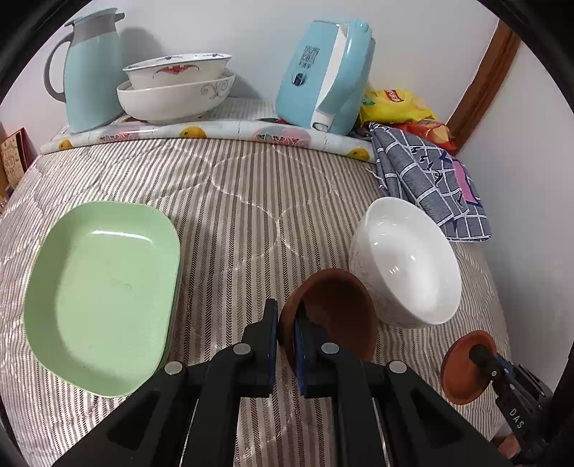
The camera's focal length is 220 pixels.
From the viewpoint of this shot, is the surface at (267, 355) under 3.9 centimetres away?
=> No.
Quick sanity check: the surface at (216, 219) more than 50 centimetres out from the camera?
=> No.
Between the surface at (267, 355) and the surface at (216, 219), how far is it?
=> About 15.8 centimetres, straight-line.
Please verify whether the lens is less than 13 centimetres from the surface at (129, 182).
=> No.
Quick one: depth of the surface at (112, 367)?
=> Close to 10.5 centimetres.
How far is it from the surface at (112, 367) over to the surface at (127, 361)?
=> Estimated: 1.4 centimetres.
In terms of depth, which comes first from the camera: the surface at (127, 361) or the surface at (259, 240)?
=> The surface at (127, 361), by the look of it.
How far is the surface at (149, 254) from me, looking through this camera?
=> Looks like 15.2 centimetres.
